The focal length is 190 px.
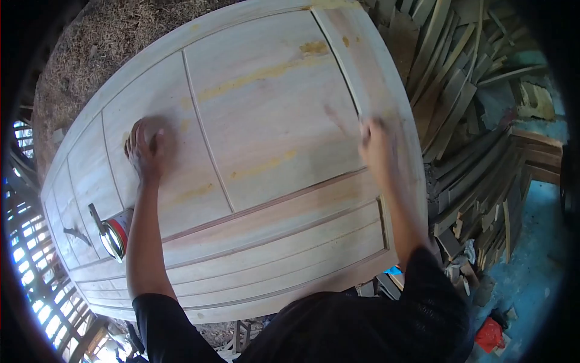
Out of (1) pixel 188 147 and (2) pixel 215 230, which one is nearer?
(1) pixel 188 147

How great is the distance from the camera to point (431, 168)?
1.469 meters

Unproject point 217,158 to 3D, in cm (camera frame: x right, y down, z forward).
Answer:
(-16.3, -6.2, 37.9)

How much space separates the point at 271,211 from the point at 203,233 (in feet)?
0.577

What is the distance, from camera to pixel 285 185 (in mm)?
409

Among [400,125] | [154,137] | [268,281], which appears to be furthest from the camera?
[268,281]

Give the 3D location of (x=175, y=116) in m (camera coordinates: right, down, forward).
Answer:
(-0.269, -0.161, 0.340)

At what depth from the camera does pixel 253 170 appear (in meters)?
0.393

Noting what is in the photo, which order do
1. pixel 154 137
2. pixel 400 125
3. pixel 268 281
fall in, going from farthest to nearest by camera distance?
pixel 268 281
pixel 400 125
pixel 154 137

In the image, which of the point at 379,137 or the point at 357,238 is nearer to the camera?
the point at 379,137

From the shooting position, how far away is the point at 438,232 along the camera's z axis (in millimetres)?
1275

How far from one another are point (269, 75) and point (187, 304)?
71.8 centimetres

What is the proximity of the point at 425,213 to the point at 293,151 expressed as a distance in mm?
431

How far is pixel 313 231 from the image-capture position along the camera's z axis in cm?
44.2

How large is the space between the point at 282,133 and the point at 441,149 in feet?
5.799

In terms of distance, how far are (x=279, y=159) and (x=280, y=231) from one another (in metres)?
0.168

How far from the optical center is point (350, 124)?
39.1 centimetres

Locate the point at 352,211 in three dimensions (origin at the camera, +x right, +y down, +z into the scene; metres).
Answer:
(0.146, 0.059, 0.438)

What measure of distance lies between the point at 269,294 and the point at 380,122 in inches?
20.44

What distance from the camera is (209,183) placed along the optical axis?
387mm

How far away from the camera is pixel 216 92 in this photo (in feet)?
1.138

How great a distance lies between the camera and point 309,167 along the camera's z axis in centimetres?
40.4
